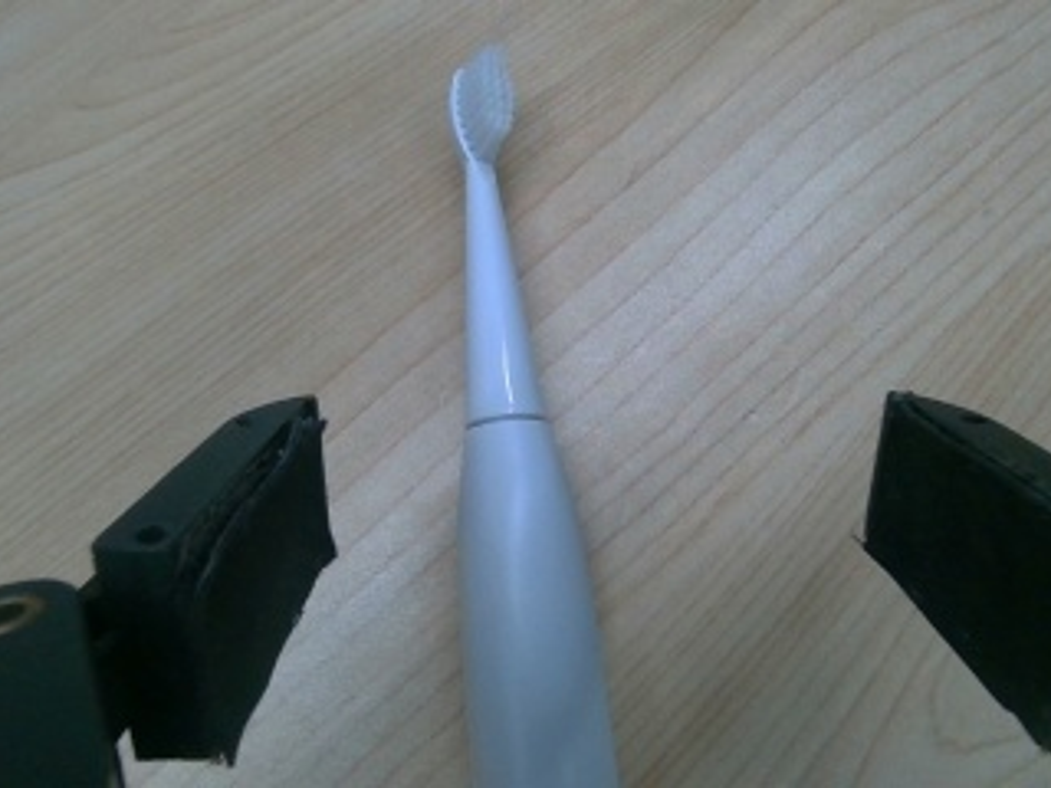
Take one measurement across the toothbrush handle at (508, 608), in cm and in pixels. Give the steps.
Actual size ≈ 2.2 cm
Endpoints: (463, 613), (590, 599)
Apparent size = √((590 − 463)² + (613 − 599)²) = 128 px
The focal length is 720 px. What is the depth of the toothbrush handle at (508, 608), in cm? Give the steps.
Distance = focal length × actual size ÷ apparent size = 720 × 2.2 ÷ 128 = 12.4 cm
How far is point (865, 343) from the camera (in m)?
0.149
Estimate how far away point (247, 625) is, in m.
0.076
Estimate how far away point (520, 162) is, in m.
0.165
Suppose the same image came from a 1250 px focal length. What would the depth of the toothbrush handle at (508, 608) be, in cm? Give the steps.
Distance = focal length × actual size ÷ apparent size = 1250 × 2.2 ÷ 128 = 21.5 cm
